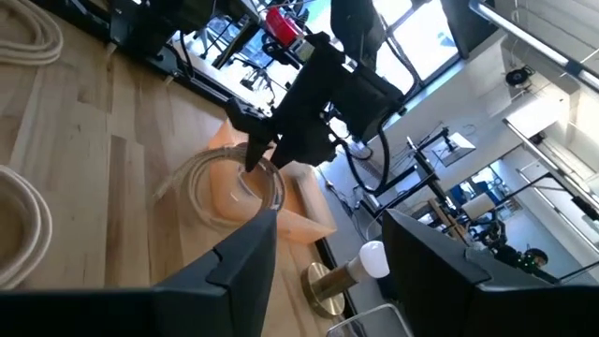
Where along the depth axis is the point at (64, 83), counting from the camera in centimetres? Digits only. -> 40.1
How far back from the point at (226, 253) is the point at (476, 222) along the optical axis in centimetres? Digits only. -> 312.3
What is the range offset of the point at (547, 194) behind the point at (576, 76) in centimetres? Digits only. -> 124.7
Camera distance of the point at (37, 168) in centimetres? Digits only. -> 30.7
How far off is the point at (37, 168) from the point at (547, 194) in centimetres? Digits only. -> 479.4
